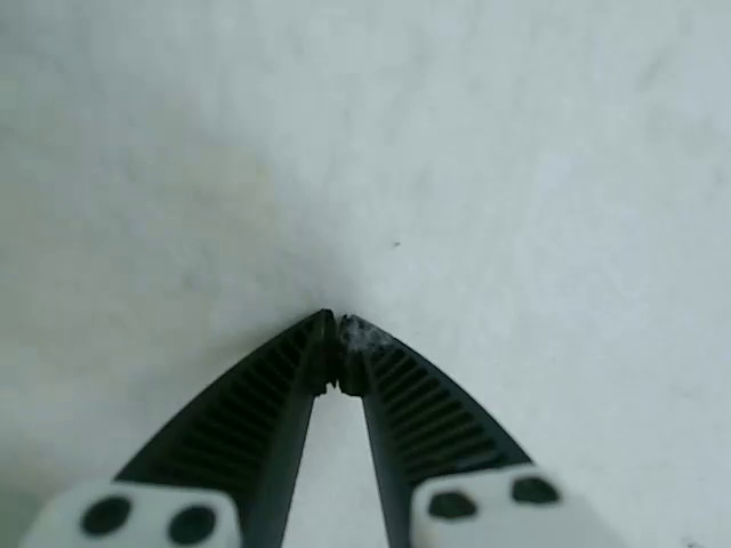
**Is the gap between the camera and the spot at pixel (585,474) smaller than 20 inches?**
Yes

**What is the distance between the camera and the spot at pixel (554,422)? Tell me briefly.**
Maybe 6.7 inches.

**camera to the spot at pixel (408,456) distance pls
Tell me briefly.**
Roughly 3.5 inches from the viewpoint.

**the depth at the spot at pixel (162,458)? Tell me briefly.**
Roughly 3.5 inches.

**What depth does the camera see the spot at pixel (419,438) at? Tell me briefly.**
Maybe 3.7 inches.

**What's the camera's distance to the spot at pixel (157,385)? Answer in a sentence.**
That's 5.3 inches.

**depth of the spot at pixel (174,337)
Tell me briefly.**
5.2 inches from the camera.

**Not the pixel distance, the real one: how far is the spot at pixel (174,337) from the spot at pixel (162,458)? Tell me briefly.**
approx 1.9 inches

